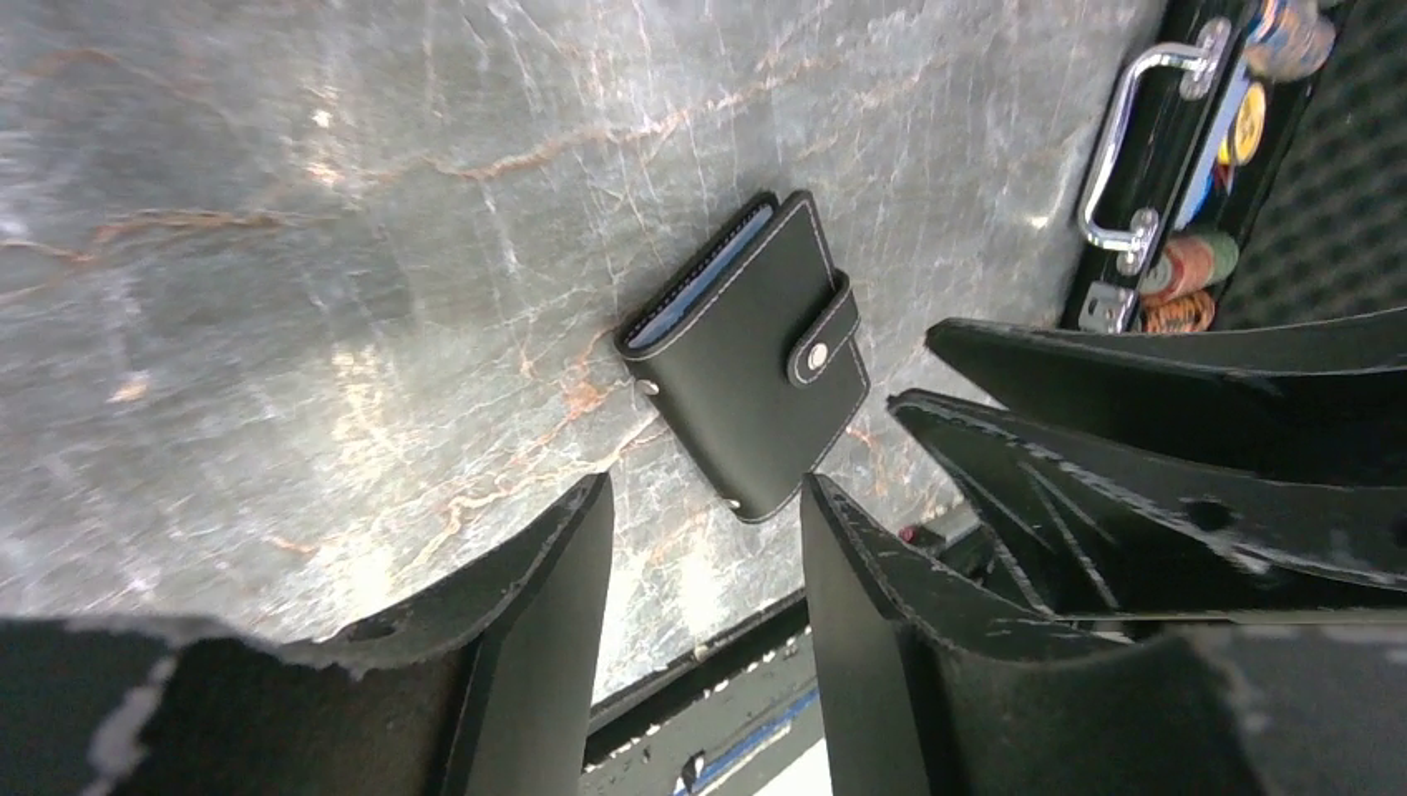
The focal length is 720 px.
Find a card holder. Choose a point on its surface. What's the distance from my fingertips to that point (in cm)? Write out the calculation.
Where the fingertips would meet: pixel (705, 490), depth ~ 14.9 cm
Card holder: pixel (735, 347), depth ~ 22.5 cm
Forward = object depth - fingertip depth = 22.5 - 14.9 = 7.6 cm
Right of the fingertips ~ 0.8 cm
Down from the fingertips ~ -3.5 cm
Total distance = sqrt(forward**2 + right**2 + down**2) = sqrt(7.6**2 + 0.8**2 + (-3.5)**2) = 8.4 cm
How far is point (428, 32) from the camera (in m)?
0.145
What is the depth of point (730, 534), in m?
0.294
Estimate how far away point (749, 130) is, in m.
0.215
